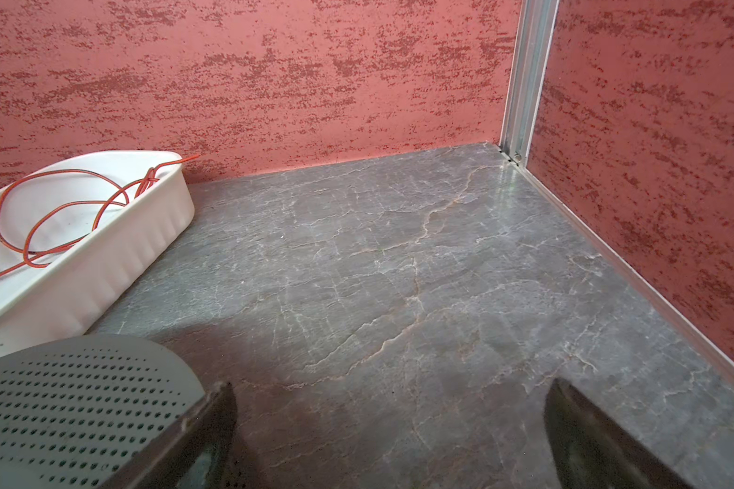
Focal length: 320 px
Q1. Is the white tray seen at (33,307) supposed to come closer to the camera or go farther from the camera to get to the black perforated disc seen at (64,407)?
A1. closer

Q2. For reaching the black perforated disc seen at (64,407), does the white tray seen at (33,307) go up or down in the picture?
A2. down

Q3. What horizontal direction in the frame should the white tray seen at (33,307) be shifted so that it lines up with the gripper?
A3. right

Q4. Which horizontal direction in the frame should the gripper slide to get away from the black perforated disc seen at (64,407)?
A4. right

